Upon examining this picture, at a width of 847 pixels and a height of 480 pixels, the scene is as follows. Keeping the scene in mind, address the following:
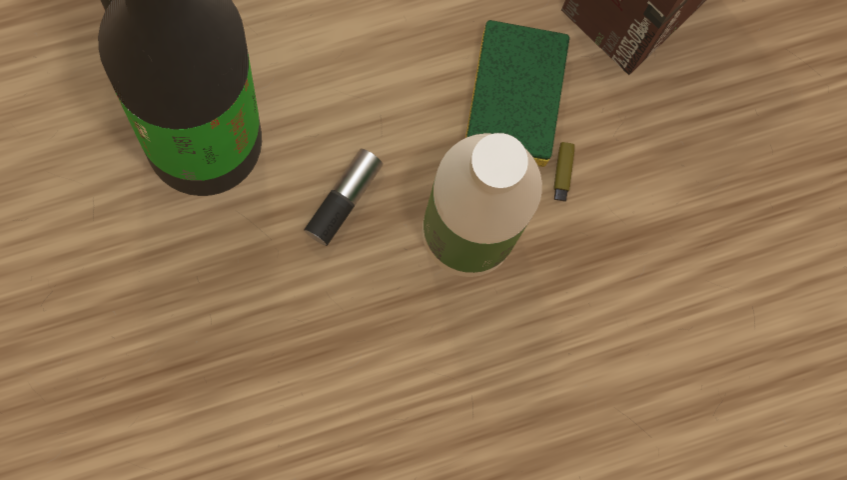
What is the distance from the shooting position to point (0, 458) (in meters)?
0.860

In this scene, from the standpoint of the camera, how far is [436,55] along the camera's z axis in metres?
0.933

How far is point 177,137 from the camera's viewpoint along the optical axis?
30.37 inches

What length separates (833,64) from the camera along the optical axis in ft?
3.118

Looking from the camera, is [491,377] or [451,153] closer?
[451,153]

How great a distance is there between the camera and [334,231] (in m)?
0.890

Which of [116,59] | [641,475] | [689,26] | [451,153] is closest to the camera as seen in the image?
[116,59]

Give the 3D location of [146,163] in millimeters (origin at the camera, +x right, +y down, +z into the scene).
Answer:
(-180, -49, 905)

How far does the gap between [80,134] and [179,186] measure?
0.256 feet

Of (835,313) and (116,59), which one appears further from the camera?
(835,313)

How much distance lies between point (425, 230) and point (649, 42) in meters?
0.183

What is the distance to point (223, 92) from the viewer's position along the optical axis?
0.731 meters

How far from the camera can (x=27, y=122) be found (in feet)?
2.972

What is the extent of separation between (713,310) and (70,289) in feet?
1.356

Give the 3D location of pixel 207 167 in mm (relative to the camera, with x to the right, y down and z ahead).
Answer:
(-130, -43, 838)

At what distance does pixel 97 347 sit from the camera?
0.878 metres

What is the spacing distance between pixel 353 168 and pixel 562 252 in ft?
0.482

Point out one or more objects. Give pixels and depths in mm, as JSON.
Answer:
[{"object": "bottle", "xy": [480, 203], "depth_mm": 765}, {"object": "sponge", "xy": [519, 86], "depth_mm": 907}]
